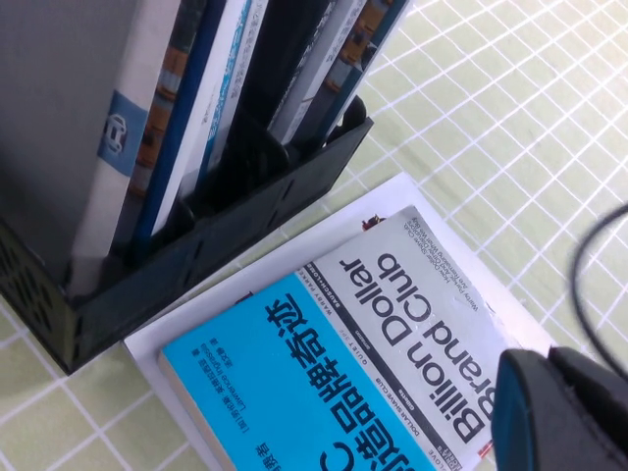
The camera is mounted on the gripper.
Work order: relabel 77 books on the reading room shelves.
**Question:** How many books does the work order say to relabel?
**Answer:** The work order says to relabel 77 books.

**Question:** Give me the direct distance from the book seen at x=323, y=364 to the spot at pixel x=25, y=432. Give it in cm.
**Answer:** 19.0

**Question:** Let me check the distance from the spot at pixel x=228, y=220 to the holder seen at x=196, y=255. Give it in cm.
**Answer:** 3.1

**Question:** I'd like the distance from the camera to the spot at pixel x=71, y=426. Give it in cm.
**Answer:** 37.1

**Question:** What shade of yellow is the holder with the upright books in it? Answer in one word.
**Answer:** Black

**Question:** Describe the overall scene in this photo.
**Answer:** Several books stand upright in an organizer on a pale surface marked with a grid of light lines. Beside it, a blue and grey book with Chinese and English text lies flat on top of another white item. Part of a dark gripper and a blurry cable show at the right edge.

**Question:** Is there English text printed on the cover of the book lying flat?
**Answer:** Yes, there is.

